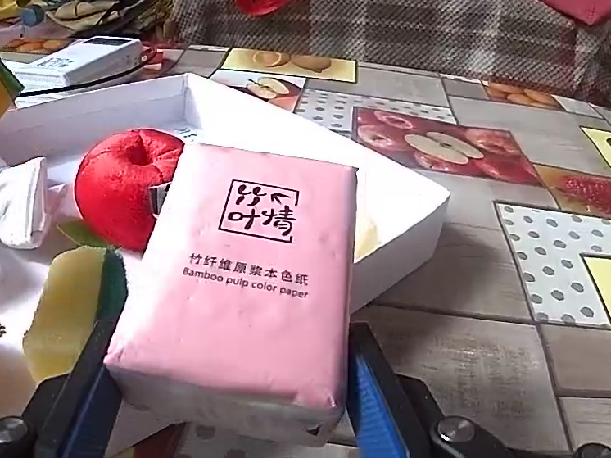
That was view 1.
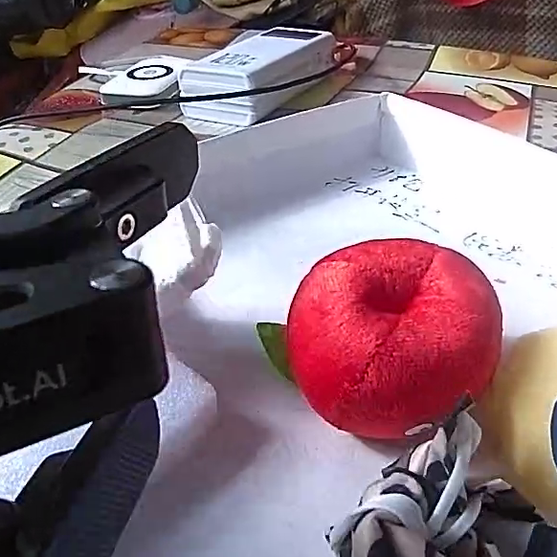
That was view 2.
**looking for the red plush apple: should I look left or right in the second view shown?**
right

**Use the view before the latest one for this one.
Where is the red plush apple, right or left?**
left

